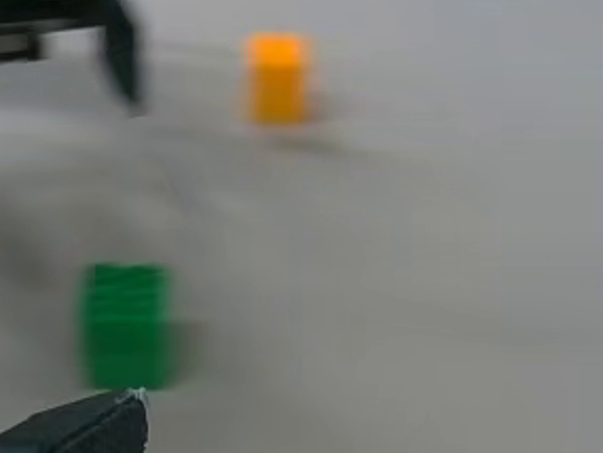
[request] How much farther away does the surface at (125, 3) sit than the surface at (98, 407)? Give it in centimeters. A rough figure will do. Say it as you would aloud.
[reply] thirty centimetres
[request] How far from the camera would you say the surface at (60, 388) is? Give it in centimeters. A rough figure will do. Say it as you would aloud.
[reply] thirty-one centimetres
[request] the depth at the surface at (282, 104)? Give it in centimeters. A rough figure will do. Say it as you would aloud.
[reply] forty-eight centimetres
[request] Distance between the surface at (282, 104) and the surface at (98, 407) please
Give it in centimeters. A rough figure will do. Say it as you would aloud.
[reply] forty centimetres
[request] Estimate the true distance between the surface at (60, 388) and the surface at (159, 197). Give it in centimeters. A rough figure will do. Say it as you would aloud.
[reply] thirteen centimetres
